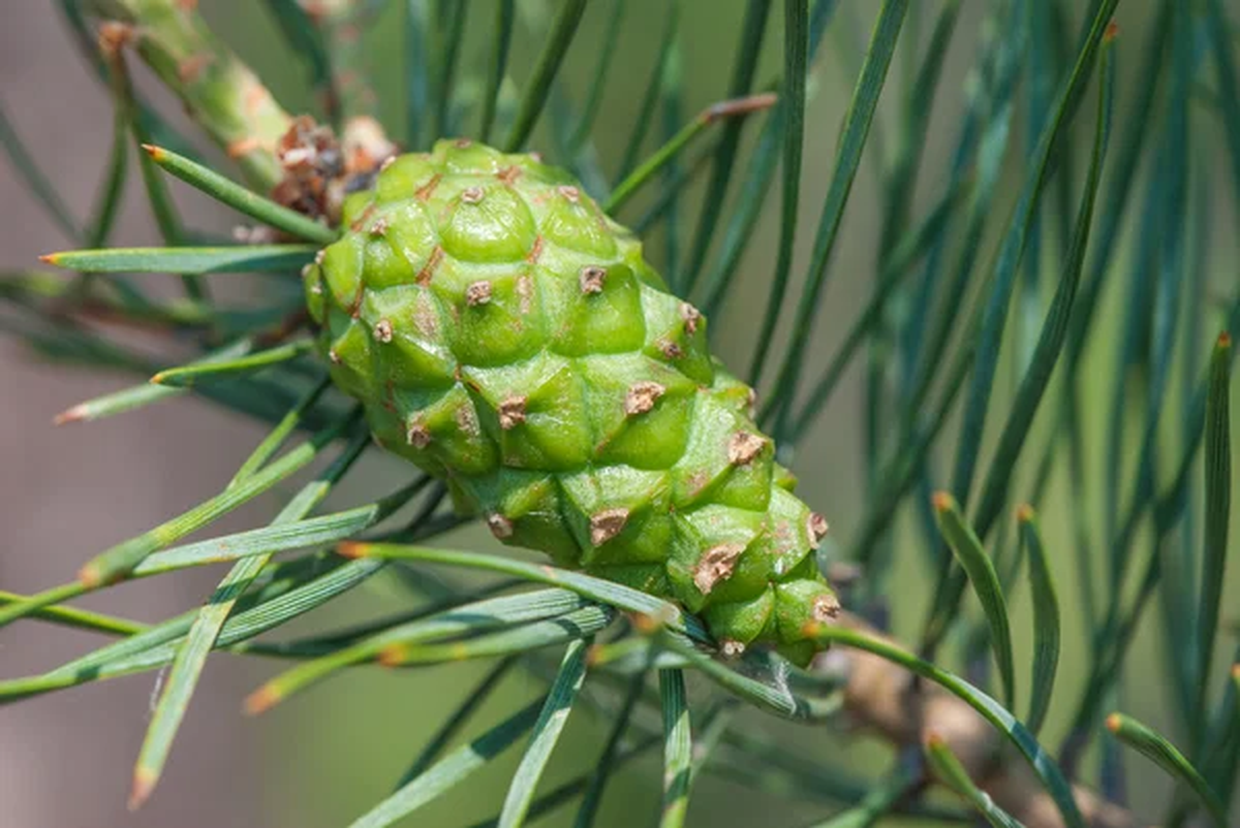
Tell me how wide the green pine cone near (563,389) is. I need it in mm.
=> 19 millimetres
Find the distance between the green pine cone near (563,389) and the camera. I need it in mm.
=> 112 millimetres
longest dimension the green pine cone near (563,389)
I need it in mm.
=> 40 millimetres
